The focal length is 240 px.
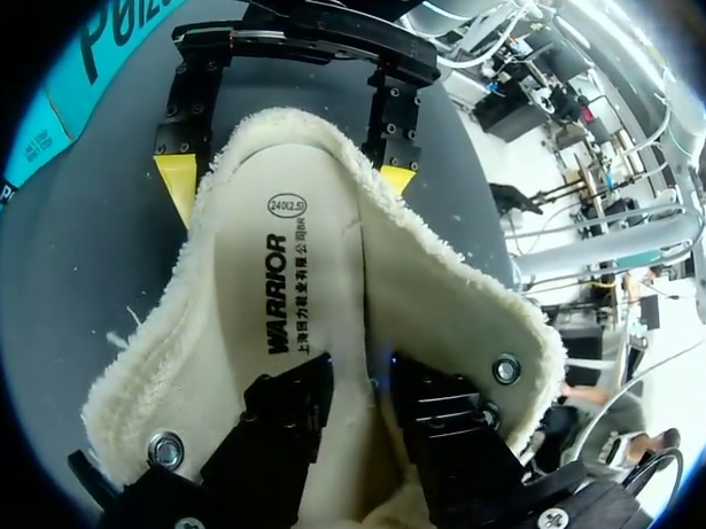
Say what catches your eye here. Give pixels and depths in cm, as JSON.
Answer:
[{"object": "printed insole", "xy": [285, 302], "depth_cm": 10.0}]

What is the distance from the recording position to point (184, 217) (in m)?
0.08

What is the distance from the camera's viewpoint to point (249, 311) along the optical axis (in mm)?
95

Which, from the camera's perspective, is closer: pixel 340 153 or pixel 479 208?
pixel 340 153

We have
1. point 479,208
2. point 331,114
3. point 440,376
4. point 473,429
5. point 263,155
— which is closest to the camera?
point 473,429

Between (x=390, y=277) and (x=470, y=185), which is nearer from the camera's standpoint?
(x=390, y=277)

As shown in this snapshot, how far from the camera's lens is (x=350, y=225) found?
0.11m

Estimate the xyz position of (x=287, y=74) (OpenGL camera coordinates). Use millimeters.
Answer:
(-56, 158, -150)

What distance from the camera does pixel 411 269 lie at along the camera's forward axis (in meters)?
0.10

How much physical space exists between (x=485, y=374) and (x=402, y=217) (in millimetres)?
67

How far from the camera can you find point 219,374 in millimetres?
80

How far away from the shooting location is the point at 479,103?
149.9 cm

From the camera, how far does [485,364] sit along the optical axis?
71 mm

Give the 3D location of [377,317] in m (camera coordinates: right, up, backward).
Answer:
(0.011, -0.024, -0.110)

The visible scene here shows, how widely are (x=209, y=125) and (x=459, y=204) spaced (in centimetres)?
18.7

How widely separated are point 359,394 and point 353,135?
166 millimetres

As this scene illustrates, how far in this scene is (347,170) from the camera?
11.0 centimetres

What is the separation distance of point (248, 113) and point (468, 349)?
0.18 metres
